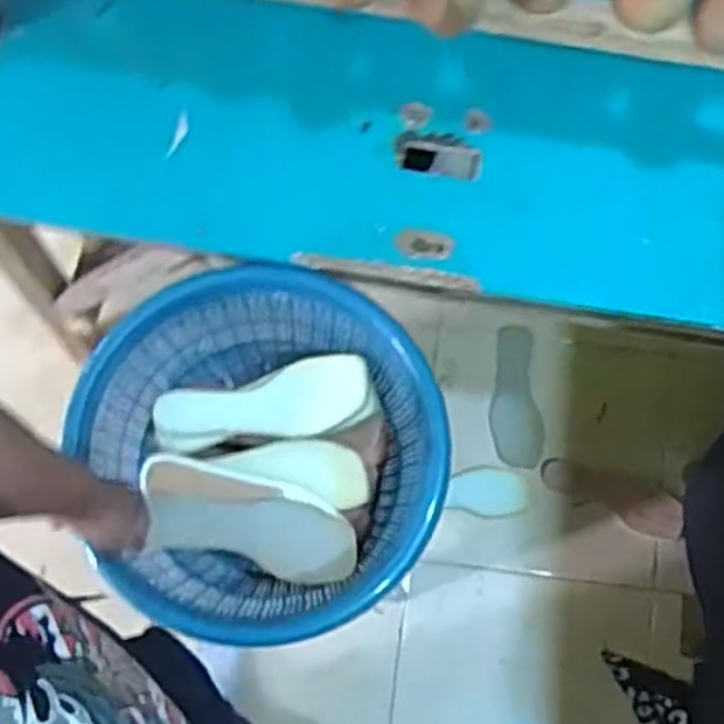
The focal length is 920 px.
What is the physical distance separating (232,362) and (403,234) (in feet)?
0.896

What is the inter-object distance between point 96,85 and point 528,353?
33.82 inches

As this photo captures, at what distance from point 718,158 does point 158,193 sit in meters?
0.613

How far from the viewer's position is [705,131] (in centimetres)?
102.7

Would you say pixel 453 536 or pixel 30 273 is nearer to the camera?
pixel 30 273

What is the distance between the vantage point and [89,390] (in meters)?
1.022

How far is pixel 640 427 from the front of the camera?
1.677m

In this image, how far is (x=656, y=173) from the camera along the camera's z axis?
1.022 meters

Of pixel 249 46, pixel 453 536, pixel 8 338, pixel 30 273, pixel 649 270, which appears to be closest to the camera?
pixel 649 270

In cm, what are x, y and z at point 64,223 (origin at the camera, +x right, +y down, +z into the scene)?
(-32.4, -14.8, 105.0)

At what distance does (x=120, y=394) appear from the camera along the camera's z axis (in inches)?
41.07

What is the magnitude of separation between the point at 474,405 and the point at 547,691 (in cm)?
51.0

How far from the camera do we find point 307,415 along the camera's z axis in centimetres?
106.5

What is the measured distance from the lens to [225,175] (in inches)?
41.36

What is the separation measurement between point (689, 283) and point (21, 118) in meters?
0.753

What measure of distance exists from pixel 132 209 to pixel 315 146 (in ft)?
0.696

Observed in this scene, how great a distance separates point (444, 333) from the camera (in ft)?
5.349

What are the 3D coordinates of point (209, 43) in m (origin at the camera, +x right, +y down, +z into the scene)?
(-0.168, -0.352, 1.085)

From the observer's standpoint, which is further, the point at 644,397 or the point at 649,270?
the point at 644,397

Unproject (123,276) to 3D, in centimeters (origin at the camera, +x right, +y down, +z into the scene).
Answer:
(-30.2, -10.6, 120.5)

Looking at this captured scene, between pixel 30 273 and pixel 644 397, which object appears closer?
pixel 30 273

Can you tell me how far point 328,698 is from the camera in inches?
55.52

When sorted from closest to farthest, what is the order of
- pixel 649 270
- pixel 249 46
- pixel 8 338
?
pixel 649 270
pixel 249 46
pixel 8 338
